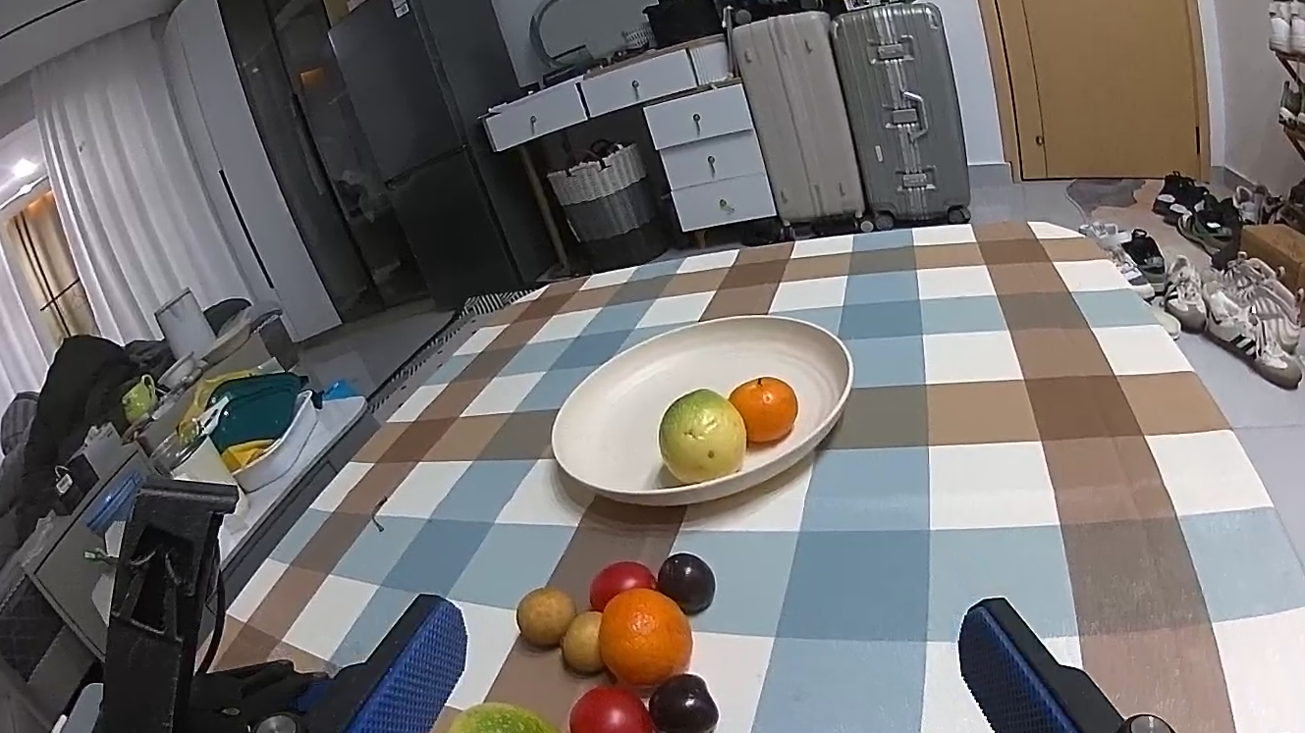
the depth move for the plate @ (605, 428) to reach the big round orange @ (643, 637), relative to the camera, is closer
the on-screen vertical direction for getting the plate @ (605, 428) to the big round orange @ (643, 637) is down
